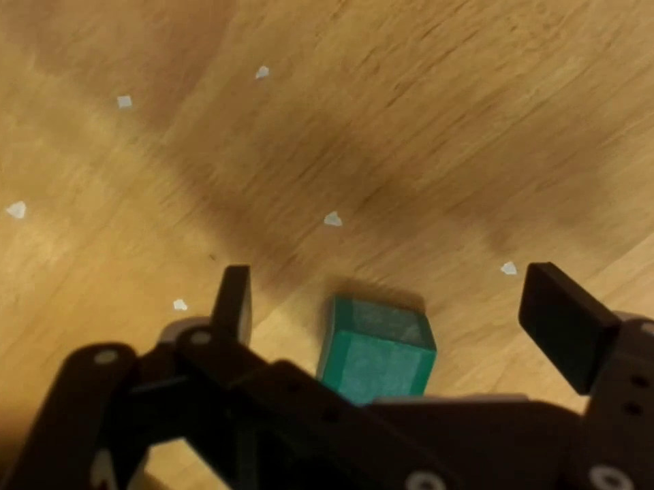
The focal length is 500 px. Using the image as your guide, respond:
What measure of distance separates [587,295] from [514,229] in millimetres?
59

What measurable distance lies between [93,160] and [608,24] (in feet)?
0.610

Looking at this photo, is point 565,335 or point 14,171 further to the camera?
point 14,171

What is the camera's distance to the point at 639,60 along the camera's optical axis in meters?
0.172

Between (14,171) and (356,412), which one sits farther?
(14,171)

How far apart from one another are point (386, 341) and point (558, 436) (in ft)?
0.307

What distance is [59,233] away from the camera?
0.645 ft

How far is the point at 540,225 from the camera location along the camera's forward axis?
0.191 m

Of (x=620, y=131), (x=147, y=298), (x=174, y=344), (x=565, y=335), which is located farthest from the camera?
(x=147, y=298)

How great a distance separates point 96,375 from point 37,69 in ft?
0.438

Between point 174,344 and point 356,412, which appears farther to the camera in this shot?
point 174,344

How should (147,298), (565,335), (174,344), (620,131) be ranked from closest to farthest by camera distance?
(174,344), (565,335), (620,131), (147,298)

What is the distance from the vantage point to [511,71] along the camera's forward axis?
6.86 inches

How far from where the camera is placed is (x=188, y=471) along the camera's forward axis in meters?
0.234

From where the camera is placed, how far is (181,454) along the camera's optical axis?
23.1cm

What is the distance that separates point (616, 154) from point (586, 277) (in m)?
0.048

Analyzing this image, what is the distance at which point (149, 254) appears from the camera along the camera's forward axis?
199 millimetres

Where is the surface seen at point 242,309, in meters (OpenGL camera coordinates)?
(-0.022, -0.017, -0.128)

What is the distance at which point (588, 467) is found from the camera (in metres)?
0.071

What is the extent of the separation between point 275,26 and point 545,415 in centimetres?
14.4

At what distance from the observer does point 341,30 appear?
0.171 metres

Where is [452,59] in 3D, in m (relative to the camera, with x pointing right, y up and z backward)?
(0.043, 0.063, -0.173)

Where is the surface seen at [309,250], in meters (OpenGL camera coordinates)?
(-0.007, -0.002, -0.197)
